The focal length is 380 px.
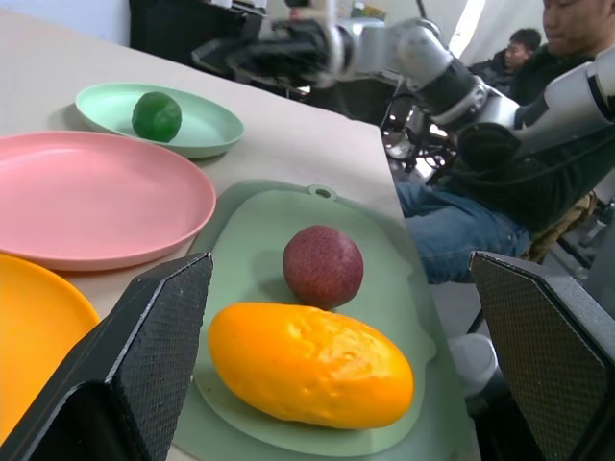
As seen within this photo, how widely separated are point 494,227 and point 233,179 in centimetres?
75.4

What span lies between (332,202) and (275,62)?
0.155 m

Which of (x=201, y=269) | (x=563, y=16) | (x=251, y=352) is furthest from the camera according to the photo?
(x=563, y=16)

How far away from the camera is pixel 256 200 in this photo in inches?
14.80

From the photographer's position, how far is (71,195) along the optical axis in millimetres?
306

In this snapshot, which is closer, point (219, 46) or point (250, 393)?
point (250, 393)

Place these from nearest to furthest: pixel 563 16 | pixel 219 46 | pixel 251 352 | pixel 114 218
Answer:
pixel 251 352, pixel 114 218, pixel 219 46, pixel 563 16

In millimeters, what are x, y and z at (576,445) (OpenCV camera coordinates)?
(45, 36, 64)

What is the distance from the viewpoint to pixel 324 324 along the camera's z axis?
19.1 centimetres

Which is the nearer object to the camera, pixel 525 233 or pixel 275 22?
pixel 275 22

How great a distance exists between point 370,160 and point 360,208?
18.0 cm

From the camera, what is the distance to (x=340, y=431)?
20.2 centimetres

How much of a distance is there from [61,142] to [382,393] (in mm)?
357

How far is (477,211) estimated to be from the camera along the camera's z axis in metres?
0.939

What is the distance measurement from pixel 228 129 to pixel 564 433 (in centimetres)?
49.3

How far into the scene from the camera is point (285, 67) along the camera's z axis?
1.216 ft

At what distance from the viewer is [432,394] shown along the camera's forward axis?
24.2 centimetres

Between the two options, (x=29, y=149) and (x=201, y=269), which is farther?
(x=29, y=149)

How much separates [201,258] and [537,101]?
43.4 cm

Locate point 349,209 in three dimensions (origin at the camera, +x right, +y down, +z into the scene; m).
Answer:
(0.044, -0.025, 0.419)

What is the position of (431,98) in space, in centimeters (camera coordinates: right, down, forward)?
(14.1, -15.4, 43.3)

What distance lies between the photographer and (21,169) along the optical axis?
31.2 centimetres

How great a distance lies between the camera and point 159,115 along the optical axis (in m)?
0.402
